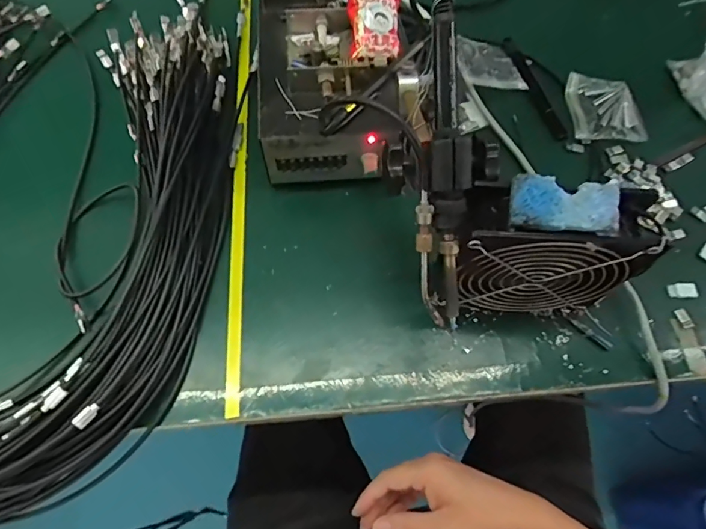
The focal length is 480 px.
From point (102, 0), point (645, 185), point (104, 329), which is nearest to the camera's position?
point (104, 329)

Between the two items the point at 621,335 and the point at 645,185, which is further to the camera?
the point at 645,185

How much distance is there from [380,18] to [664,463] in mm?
1073

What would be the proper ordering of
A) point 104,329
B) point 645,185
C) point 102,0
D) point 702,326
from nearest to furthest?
point 104,329 → point 702,326 → point 645,185 → point 102,0

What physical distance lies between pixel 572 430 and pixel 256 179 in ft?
1.600

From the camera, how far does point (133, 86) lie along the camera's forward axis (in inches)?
18.16

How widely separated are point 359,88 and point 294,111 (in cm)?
5.5

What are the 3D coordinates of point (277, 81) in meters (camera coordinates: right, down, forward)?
(-0.062, -0.150, 0.392)

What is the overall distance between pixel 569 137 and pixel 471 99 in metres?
0.100

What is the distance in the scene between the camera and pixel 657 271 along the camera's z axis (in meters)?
0.396

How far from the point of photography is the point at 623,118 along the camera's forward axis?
0.460 m

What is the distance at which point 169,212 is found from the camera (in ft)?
1.299

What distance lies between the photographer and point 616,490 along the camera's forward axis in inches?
40.66

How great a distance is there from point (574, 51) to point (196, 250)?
58.4 centimetres

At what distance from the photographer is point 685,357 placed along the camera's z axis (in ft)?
1.219

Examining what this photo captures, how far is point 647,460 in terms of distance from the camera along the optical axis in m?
1.010

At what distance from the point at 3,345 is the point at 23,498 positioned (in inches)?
7.62

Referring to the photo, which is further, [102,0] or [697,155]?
[102,0]

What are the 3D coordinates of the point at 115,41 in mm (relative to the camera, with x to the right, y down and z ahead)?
(-237, -222, 478)

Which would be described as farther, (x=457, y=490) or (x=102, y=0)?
(x=102, y=0)

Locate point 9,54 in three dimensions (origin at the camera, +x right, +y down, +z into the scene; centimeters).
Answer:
(-33.8, -20.7, 47.3)

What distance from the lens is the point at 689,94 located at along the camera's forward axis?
502 millimetres

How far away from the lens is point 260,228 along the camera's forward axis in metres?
0.420
